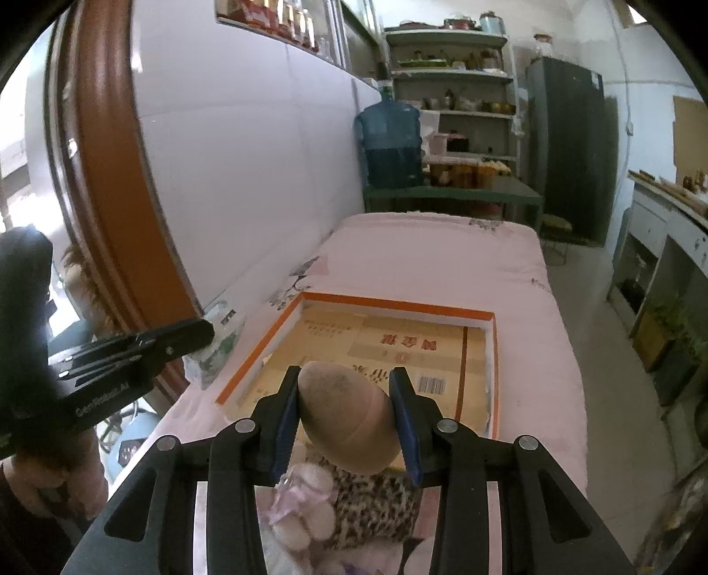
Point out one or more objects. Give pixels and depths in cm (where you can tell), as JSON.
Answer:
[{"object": "leopard-print cloth", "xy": [376, 500], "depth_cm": 16.5}, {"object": "water jug", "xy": [390, 142]}, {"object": "tan egg-shaped sponge", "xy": [350, 420], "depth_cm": 8.9}]

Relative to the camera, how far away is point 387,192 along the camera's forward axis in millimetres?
1103

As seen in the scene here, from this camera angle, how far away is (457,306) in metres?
0.407

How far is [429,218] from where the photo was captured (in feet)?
2.214

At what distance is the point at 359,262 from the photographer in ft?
1.853

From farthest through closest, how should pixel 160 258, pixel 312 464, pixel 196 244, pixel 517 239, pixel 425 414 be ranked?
pixel 517 239, pixel 196 244, pixel 160 258, pixel 312 464, pixel 425 414

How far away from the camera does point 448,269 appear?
49.7cm

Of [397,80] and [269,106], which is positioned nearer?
[269,106]

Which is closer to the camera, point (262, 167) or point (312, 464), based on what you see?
point (312, 464)

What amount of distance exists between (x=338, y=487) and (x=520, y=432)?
0.647ft

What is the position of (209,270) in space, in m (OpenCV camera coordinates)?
(-0.214, -0.049, 0.380)

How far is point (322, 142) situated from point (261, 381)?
0.689 meters

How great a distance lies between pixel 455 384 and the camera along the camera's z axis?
28.6cm

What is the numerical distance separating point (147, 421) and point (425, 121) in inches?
68.07

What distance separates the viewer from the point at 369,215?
2.488 feet

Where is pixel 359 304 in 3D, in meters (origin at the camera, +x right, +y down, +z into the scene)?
(0.016, 0.002, 0.406)

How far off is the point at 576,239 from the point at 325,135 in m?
2.140

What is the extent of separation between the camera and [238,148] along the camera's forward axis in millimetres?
397
